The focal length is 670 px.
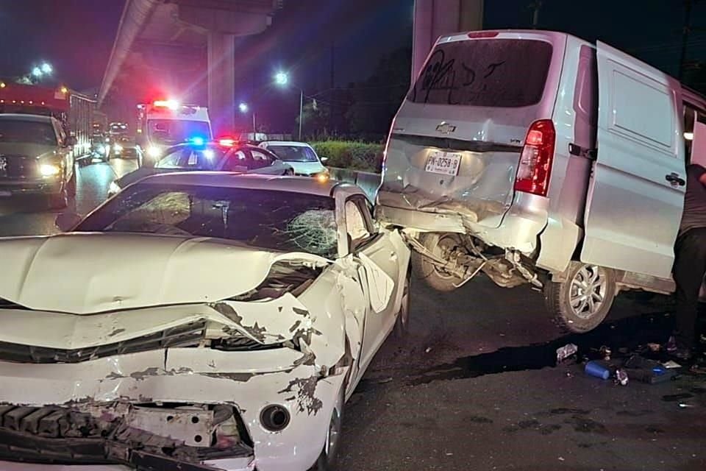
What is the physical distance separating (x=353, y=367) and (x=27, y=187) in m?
11.3

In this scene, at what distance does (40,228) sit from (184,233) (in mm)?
7426

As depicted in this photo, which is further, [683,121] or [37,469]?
[683,121]

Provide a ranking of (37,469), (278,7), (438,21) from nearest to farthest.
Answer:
(37,469)
(438,21)
(278,7)

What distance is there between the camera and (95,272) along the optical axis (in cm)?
324

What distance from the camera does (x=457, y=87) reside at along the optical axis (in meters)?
5.68

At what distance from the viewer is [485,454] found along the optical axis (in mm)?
3791

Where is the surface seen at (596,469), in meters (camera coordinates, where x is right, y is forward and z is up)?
(1.32, 3.64, -1.27)

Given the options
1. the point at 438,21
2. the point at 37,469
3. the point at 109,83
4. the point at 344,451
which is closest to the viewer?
the point at 37,469

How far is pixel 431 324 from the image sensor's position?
6.36 metres

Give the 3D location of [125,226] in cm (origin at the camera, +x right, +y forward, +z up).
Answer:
(-155, 457, 6)

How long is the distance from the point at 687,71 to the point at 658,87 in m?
32.8

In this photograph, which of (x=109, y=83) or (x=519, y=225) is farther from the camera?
(x=109, y=83)

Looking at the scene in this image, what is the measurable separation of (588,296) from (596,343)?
418mm

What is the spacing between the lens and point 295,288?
3.49 m

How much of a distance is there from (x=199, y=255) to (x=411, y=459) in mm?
1612

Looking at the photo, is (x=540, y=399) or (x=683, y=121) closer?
(x=540, y=399)

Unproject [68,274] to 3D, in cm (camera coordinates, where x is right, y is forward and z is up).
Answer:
(-137, 323, -19)

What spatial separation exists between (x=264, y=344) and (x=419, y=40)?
11.1 m

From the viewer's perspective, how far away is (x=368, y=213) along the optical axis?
211 inches

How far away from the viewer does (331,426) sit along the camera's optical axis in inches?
134

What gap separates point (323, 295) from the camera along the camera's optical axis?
332cm

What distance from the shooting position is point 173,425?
285 centimetres
